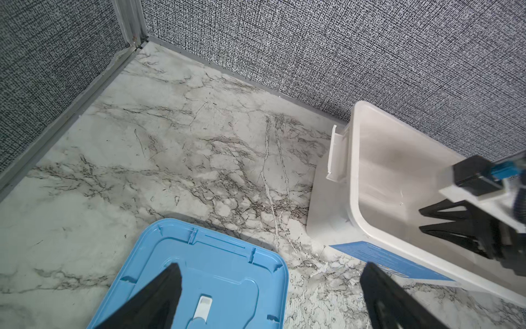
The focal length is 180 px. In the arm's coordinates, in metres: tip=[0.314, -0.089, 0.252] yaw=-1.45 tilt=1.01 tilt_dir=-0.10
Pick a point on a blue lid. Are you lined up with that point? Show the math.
Blue lid: at (231, 271)
Spot straight below the gripper: (219, 277)
Offset right in the picture ≈ 0.018 m
Offset up in the picture ≈ 0.007 m
Picture right, in the arm's axes = (cos(yaw), sin(yaw)) = (cos(-1.45), sin(-1.45)) = (0.121, -0.993)
Picture up, in the arm's axes = (-sin(yaw), cos(yaw)) = (0.993, 0.121)
Move = offset right × picture right + offset up × picture up = 0.018 × (0.121, -0.993) + 0.007 × (0.993, 0.121) = (0.009, -0.017) m
Goal = tip + move = (0.314, -0.089) + (0.009, -0.017) = (0.323, -0.106) m
Length of the move = √(0.009² + (-0.017)²) = 0.019 m
Lined up (within 0.02 m)? 0.019 < 0.02, so yes
